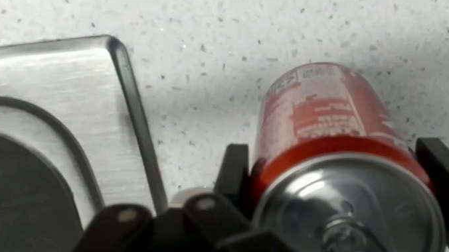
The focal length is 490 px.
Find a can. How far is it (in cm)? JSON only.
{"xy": [342, 197], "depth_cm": 12.9}
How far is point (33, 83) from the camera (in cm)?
23.1
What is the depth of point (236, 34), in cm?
22.8
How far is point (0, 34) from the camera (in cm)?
22.9
